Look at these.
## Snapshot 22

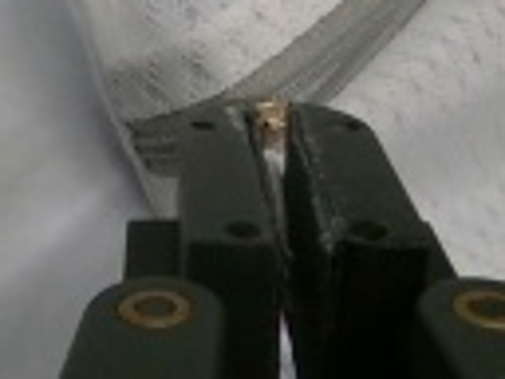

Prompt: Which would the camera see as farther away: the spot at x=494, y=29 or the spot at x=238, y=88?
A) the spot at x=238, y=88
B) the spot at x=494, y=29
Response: B

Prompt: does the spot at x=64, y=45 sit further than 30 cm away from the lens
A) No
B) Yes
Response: A

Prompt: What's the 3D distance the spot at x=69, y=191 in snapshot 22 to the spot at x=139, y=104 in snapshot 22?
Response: 1.8 cm

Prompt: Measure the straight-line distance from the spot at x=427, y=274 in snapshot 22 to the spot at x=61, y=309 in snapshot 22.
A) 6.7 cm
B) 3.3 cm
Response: A

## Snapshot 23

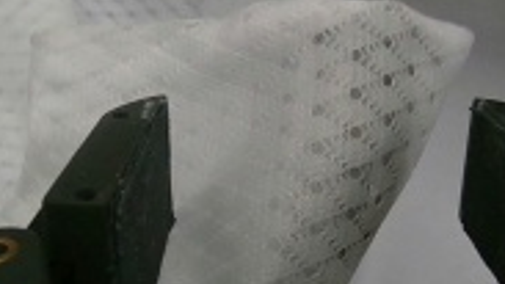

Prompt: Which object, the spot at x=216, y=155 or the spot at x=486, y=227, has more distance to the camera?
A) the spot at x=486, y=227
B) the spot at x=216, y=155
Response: B

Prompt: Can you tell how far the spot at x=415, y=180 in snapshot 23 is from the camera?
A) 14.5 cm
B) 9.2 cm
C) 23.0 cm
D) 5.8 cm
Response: C

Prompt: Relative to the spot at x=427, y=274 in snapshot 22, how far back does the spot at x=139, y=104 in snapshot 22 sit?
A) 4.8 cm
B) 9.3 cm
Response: A

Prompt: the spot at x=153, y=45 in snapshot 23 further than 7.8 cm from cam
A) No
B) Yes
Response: B

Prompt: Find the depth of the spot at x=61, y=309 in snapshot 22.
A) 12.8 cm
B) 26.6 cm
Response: A

